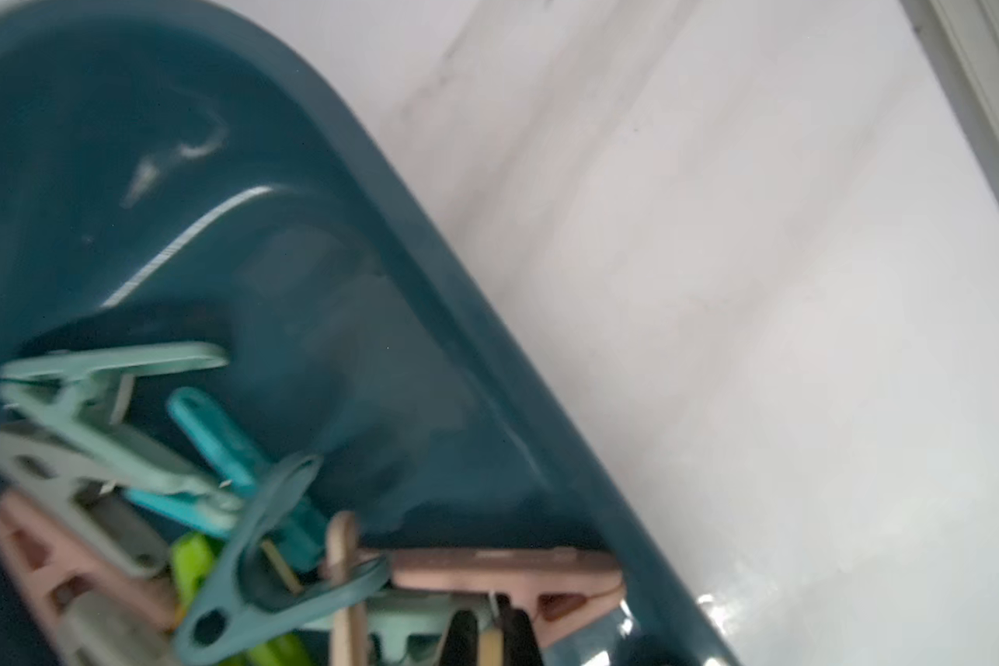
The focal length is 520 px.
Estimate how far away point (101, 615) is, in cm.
13.3
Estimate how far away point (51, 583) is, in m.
0.137
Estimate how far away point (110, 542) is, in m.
0.139
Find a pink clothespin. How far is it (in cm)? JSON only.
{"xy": [50, 563], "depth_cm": 13.7}
